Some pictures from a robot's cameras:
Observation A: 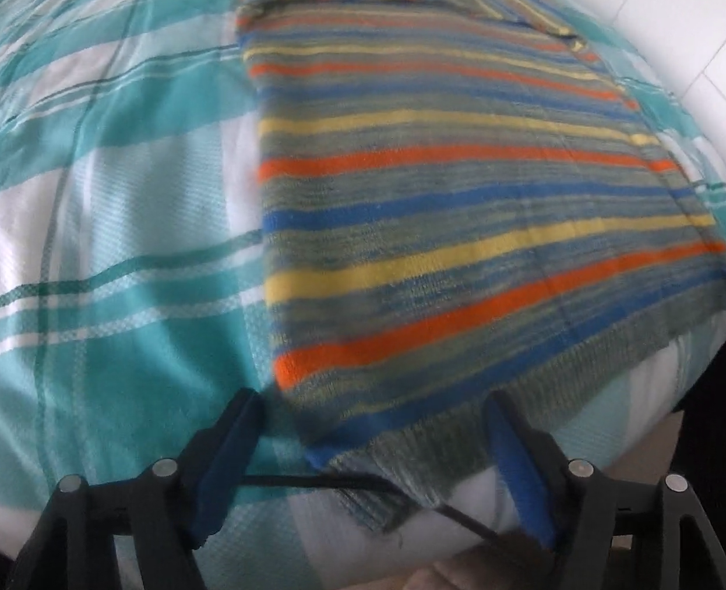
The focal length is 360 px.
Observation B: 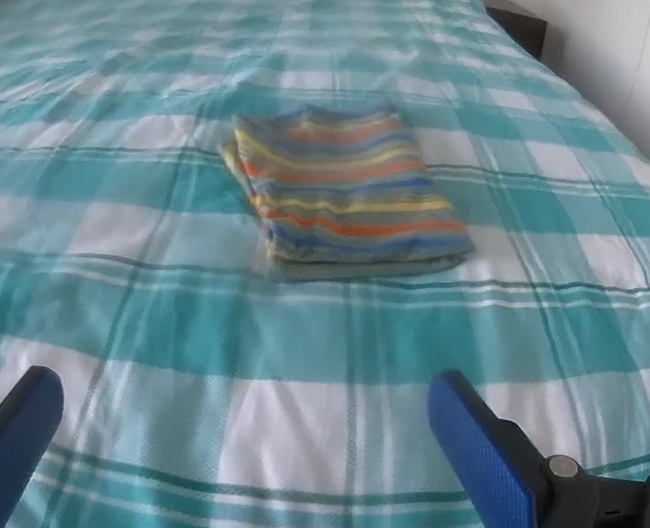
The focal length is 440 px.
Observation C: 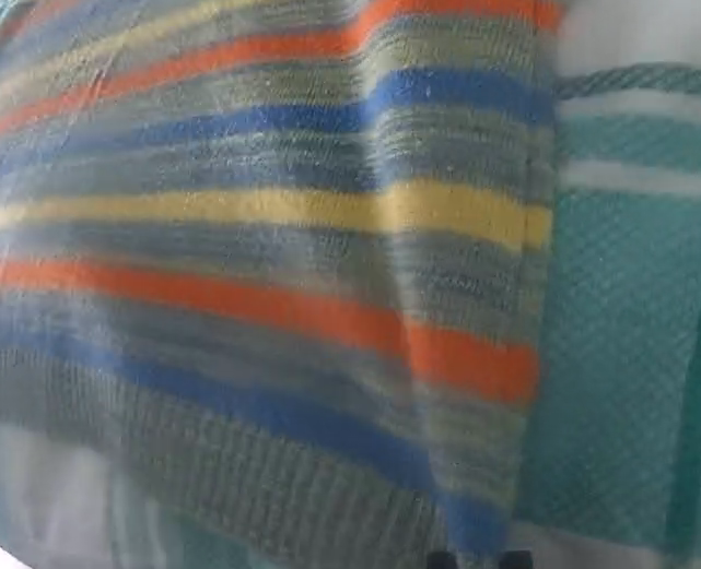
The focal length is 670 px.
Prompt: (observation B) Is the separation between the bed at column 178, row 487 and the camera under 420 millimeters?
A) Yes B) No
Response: A) Yes

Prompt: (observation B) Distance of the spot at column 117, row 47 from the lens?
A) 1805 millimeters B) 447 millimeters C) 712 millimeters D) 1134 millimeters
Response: C) 712 millimeters

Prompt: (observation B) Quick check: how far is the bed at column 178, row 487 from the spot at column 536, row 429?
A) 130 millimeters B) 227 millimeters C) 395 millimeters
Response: B) 227 millimeters

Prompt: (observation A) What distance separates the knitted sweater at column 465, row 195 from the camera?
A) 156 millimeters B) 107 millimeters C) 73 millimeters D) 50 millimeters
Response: A) 156 millimeters

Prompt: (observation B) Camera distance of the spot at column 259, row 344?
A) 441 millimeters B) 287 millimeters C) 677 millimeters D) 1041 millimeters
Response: B) 287 millimeters

